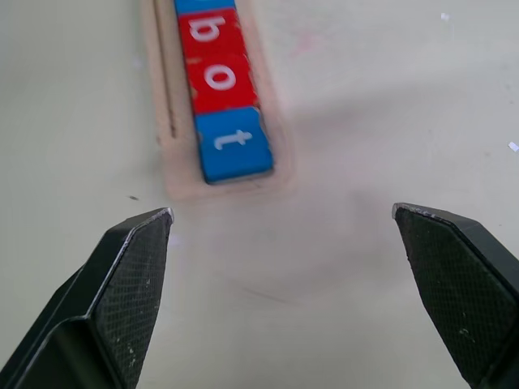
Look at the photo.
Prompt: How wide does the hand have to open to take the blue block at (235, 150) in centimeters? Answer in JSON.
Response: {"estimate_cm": 3.1}

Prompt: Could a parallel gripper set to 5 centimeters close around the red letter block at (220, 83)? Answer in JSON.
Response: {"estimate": true}

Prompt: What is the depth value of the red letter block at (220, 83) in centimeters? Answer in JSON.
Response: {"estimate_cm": 15.6}

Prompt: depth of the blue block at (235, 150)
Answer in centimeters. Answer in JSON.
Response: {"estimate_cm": 14.6}

